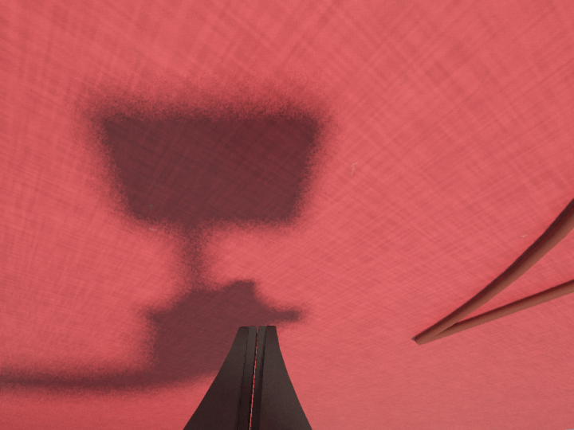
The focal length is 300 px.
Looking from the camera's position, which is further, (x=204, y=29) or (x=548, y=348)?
(x=548, y=348)

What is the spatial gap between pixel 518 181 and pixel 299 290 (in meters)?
0.099

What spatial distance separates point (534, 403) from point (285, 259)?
1.170ft

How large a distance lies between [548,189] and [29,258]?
20.5cm

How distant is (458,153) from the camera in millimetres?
88

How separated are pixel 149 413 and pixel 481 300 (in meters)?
0.408

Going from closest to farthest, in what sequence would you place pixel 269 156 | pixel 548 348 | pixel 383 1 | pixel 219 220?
pixel 383 1 < pixel 269 156 < pixel 219 220 < pixel 548 348

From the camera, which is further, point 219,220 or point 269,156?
point 219,220

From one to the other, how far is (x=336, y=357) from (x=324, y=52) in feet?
0.673

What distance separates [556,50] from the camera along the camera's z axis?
0.222ft

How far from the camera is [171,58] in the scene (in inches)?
2.77

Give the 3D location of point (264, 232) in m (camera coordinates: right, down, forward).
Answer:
(-0.009, 0.007, 0.116)

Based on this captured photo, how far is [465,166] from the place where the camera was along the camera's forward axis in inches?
3.61

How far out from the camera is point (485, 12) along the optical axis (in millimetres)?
63

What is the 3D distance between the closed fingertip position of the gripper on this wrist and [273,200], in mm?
43

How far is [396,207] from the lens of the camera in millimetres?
105

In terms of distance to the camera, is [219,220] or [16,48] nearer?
[16,48]

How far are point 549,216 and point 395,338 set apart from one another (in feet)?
0.383

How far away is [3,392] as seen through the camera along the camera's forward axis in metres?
0.306

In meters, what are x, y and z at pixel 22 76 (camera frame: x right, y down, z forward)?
(-0.066, -0.035, 0.074)

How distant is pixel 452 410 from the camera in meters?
0.334

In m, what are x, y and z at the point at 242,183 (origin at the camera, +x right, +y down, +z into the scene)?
(-0.015, -0.010, 0.098)

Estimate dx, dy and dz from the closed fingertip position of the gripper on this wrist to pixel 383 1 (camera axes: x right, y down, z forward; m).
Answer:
(0.029, -0.081, -0.032)

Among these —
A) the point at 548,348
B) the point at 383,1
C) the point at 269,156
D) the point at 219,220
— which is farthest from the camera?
the point at 548,348

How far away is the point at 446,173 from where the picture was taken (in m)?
0.094

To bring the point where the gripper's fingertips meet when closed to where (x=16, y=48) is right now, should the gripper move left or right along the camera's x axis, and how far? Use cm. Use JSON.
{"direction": "left", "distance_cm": 5.4}

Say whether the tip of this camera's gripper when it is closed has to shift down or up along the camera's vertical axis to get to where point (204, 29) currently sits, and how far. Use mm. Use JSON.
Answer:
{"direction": "up", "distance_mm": 77}
